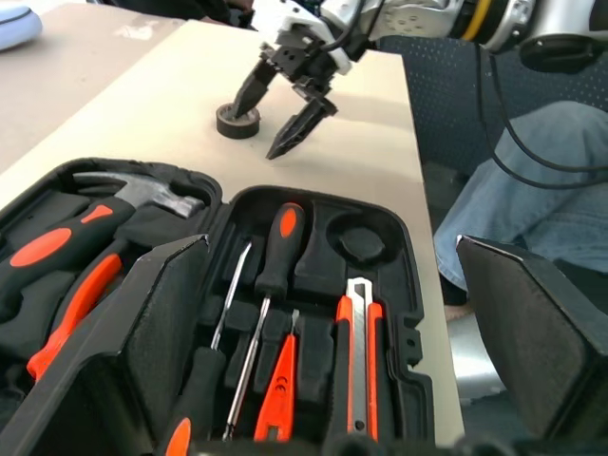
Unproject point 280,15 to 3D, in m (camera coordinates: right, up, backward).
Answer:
(-0.020, 0.180, -0.314)

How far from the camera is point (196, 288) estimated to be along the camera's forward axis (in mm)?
93

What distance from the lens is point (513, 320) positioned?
0.076 m

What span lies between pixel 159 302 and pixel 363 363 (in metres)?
0.164

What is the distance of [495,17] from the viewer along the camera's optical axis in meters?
0.330

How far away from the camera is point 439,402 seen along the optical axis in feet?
0.729

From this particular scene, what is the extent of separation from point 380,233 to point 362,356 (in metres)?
0.111

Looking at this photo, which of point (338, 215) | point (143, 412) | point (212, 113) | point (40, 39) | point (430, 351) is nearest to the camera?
point (143, 412)

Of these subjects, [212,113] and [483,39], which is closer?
[483,39]

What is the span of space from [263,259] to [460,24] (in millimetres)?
277

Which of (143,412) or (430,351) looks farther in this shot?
(430,351)

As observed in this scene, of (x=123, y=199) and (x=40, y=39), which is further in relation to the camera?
(x=40, y=39)

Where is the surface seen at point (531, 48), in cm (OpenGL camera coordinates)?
(20.4, 16.2, -33.4)

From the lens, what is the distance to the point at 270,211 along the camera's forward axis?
30.0 cm

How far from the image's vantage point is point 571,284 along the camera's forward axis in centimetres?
6.9

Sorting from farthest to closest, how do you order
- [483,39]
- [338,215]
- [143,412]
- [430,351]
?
[483,39] > [338,215] > [430,351] > [143,412]

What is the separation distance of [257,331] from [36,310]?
0.125m

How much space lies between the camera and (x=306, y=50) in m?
0.323

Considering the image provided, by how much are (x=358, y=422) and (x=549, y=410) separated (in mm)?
139

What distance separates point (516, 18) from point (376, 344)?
30.9cm

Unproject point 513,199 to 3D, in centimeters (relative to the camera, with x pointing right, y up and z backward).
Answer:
(43.0, 6.0, -76.7)

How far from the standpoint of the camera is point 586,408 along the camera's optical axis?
61 millimetres

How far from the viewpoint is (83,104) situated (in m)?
0.406
